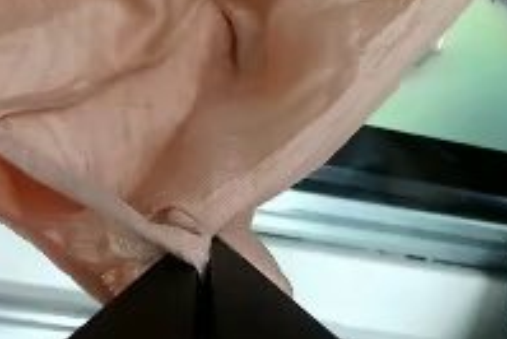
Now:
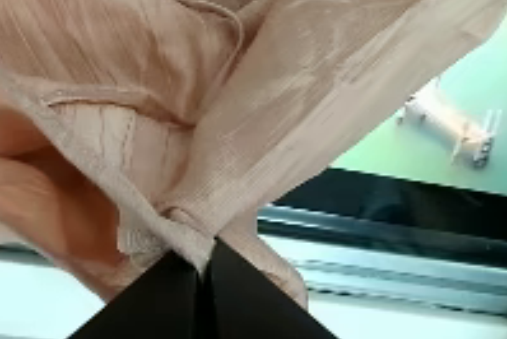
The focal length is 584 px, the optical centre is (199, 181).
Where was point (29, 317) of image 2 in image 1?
[7, 262]
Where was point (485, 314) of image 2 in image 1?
[456, 265]
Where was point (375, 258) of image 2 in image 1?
[352, 209]
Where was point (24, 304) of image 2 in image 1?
[1, 250]
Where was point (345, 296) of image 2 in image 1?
[321, 246]
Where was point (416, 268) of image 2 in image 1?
[392, 220]
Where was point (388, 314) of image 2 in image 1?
[363, 264]
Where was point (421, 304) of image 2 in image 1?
[396, 255]
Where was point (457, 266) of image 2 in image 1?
[432, 217]
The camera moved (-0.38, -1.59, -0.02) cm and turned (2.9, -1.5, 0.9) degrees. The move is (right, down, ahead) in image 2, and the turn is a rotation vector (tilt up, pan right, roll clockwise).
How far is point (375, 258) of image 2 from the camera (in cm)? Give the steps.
Same point in image 1: (352, 209)
Lens distortion: small
With the camera's turn undone = (352, 209) rotated by (-2.9, 1.5, -0.9) degrees = (370, 236)
Disparity in y = 236 − 258 = -22 px
Pixels from centre = 236 − 181 = 55 px
Depth = (focal length × move down − pixels from centre × move ahead) / disparity = (584 × (-1.59) − 55 × (-0.02)) / (-22) = (-928.56 − (-1.1)) / (-22) = -927.46 / (-22) = 42.2 cm
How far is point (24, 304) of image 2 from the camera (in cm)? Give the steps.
Same point in image 1: (1, 250)
Lens distortion: small
With the camera's turn undone = (1, 250) rotated by (-2.9, 1.5, -0.9) degrees = (18, 282)
Disparity in y = 282 − 304 = -22 px
Pixels from centre = 282 − 181 = 101 px
Depth = (focal length × move down − pixels from centre × move ahead) / disparity = (584 × (-1.59) − 101 × (-0.02)) / (-22) = (-928.56 − (-2.02)) / (-22) = -926.54 / (-22) = 42.1 cm
